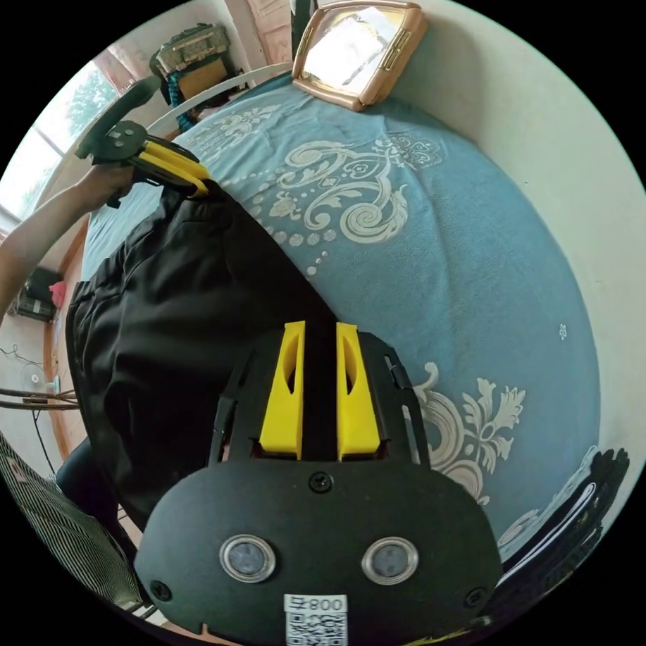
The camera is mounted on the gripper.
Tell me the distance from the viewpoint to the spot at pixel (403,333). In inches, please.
7.1 in
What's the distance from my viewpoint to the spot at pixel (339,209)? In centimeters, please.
21.3 cm
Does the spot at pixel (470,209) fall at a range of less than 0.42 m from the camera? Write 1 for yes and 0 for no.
1
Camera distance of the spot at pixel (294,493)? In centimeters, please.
4.0 cm
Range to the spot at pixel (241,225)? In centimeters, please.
21.9 cm
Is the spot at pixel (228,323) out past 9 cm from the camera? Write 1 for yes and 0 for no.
1
